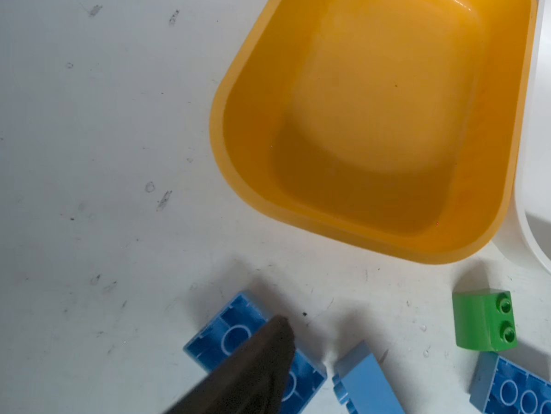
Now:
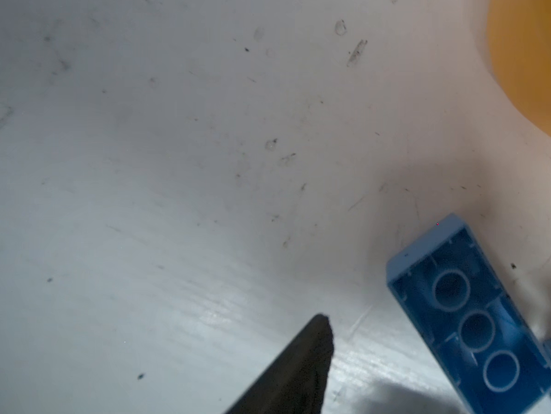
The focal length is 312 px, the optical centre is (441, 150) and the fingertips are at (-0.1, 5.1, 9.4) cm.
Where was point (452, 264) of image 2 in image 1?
[237, 322]
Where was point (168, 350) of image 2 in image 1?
out of view
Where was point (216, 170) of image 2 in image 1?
[46, 311]
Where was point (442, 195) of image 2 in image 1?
[241, 278]
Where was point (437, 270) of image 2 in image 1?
[227, 328]
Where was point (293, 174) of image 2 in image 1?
[115, 297]
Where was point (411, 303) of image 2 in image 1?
[206, 356]
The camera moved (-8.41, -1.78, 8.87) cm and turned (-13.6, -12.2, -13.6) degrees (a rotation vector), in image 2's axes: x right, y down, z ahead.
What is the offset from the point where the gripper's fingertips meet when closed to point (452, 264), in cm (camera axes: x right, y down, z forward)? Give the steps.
In image 1: (237, 322)
Lens distortion: small
Corrected for the turn = (237, 322) rotated by (13.6, 12.2, 13.6) degrees = (312, 188)
Parallax in x = 312 - 452 = -140 px
Pixels from centre = 312 - 441 = -129 px
Depth = (focal length * move right - pixels from centre * move ahead) / parallax = (312 * (-8.41) - (-129) * 8.87) / (-140) = (-2623.92 - (-1144.23)) / (-140) = -1479.69 / (-140) = 10.6 cm
Right of the camera ~ 0.4 cm
Down from the camera ~ 3.6 cm
From the fingertips = (right, down, depth) - fingertips = (0.4, 3.6, 10.6) - (-0.1, 5.1, 9.4) = (0.5, -1.5, 1.2) cm
Between the fingers? no
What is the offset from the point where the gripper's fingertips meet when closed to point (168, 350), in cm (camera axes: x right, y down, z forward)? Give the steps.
In image 1: out of view, so can't triangulate
Depth by eye ~ 10.7 cm
Right of the camera ~ -9.4 cm
Down from the camera ~ 6.4 cm
From the fingertips = (right, down, depth) - fingertips = (-9.4, 6.4, 10.7) - (-0.1, 5.1, 9.4) = (-9.3, 1.3, 1.3) cm
Between the fingers? no
